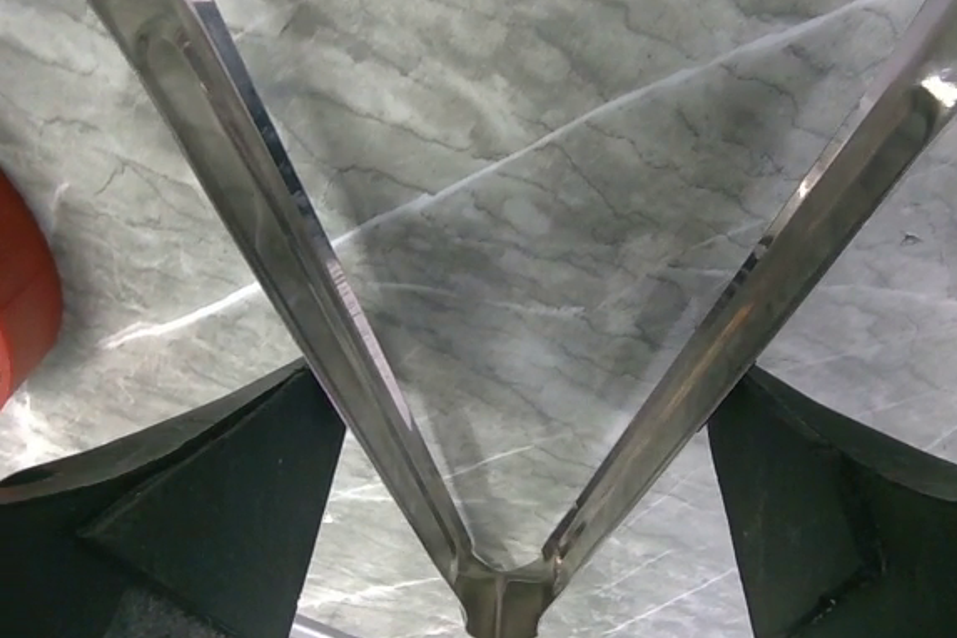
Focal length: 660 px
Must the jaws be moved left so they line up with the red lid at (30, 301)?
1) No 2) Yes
2
